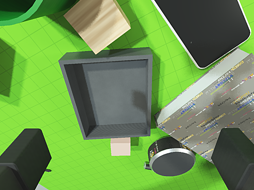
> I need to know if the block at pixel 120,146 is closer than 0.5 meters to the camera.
Yep
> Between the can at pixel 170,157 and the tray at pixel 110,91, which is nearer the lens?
The tray
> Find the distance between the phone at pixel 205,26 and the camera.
18 centimeters
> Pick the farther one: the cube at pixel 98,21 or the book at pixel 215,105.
The book
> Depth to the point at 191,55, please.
20 centimeters
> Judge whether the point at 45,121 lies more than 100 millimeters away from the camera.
Yep
